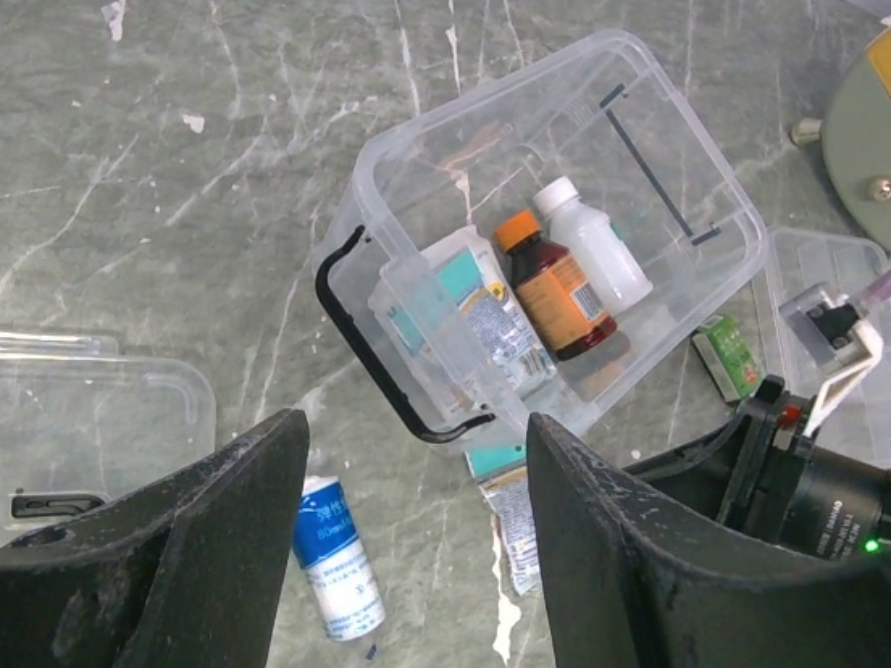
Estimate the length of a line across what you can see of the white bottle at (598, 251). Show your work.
Real span ≈ 10.0 cm
Edge pixels: (547, 185), (637, 301)
Span in pixels = √((637 − 547)² + (301 − 185)²) = 147 px
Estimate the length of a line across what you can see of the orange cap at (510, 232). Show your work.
Real span ≈ 2.9 cm
Edge pixels: (497, 241), (535, 217)
Span in pixels = √((535 − 497)² + (241 − 217)²) = 45 px
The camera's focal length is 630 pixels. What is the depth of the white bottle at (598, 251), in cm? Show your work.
Distance from the camera = focal length × real span / span in pixels = 630 × 10.0 / 147 = 42.9 cm
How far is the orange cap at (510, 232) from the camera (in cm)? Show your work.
Distance from the camera = focal length × real span / span in pixels = 630 × 2.9 / 45 = 40.6 cm
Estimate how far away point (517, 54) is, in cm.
49.5
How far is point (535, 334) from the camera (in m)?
0.415
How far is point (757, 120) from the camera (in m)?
0.593
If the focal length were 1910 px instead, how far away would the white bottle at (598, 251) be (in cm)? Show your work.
Distance from the camera = focal length × real span / span in pixels = 1910 × 10.0 / 147 = 129.9 cm
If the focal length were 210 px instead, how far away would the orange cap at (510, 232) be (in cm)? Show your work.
Distance from the camera = focal length × real span / span in pixels = 210 × 2.9 / 45 = 13.5 cm
